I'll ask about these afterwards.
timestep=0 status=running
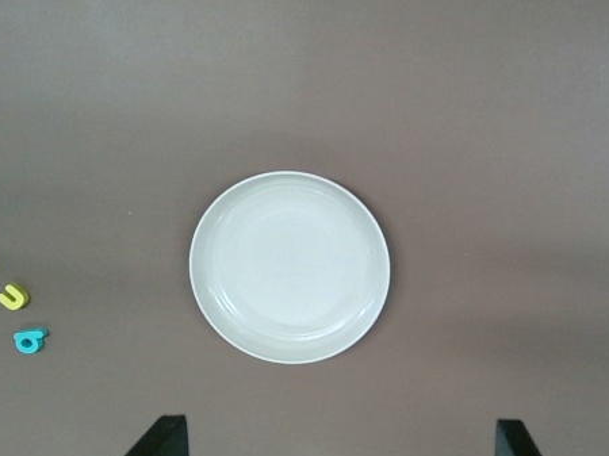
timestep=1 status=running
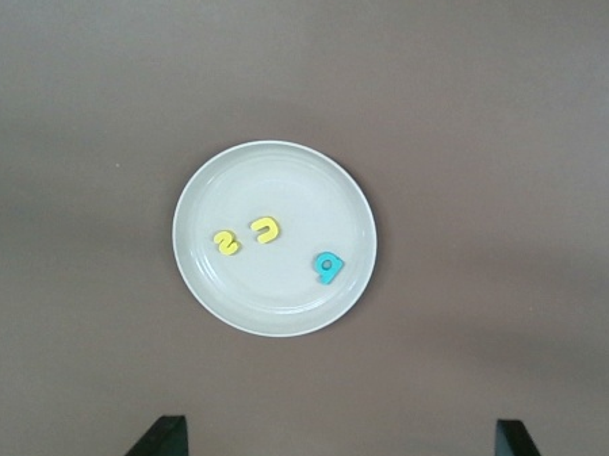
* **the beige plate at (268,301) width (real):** 20.1 cm
